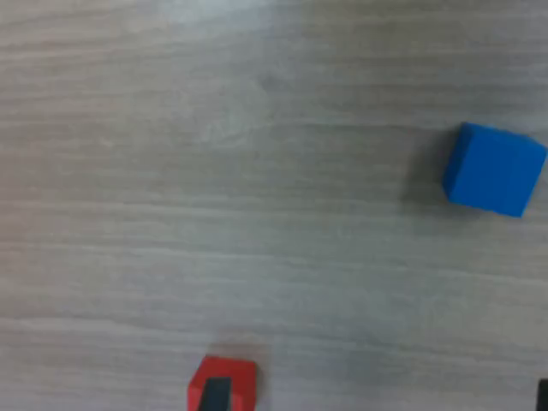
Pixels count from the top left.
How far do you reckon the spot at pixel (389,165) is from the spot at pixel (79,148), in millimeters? 134 millimetres.
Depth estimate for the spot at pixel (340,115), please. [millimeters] 208 millimetres.
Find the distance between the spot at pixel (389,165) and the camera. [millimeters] 210 millimetres.
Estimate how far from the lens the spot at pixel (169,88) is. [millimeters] 218 millimetres.
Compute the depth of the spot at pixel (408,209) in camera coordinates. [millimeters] 213 millimetres.
